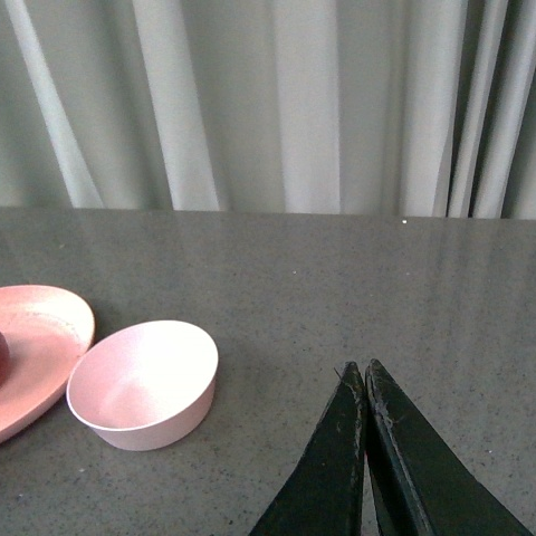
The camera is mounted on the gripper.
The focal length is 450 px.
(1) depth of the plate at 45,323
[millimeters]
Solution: Approximately 475 mm
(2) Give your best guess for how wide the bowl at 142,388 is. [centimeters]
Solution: Approximately 11.9 cm
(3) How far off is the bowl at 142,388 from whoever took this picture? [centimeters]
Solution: Approximately 39.7 cm
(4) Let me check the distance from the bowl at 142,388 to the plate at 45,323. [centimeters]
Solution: Approximately 16.6 cm
